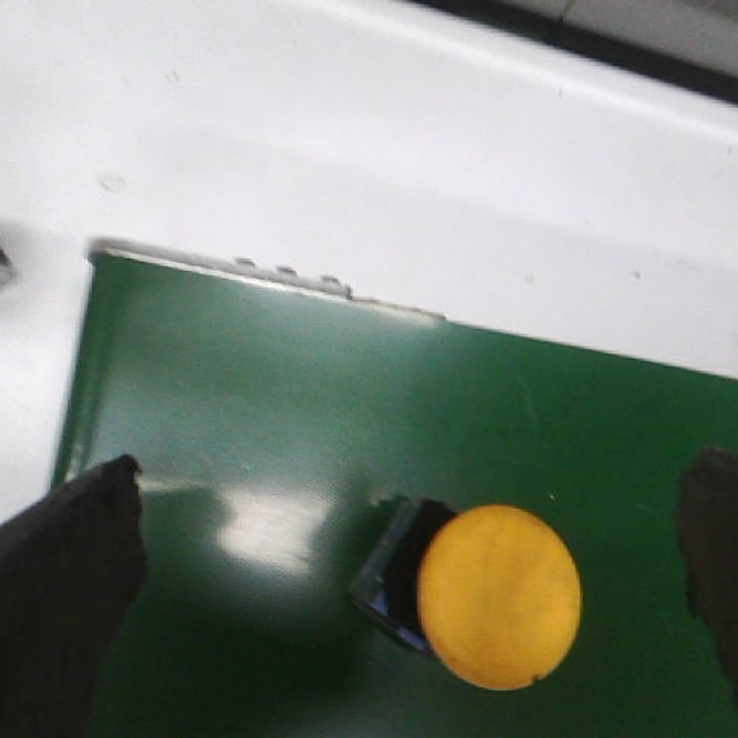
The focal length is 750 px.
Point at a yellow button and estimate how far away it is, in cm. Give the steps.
Pixel: (497, 580)
Opposite edges: (418, 597), (580, 597)
Span in pixels = 580 - 418 = 162 px
Physical span ≈ 3.5 cm
Distance from the camera = focal length * physical span / span in pixels = 750 * 3.5 / 162 = 16.2 cm
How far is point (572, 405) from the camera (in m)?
0.258
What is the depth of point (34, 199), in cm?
29.1
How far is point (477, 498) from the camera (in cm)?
24.3
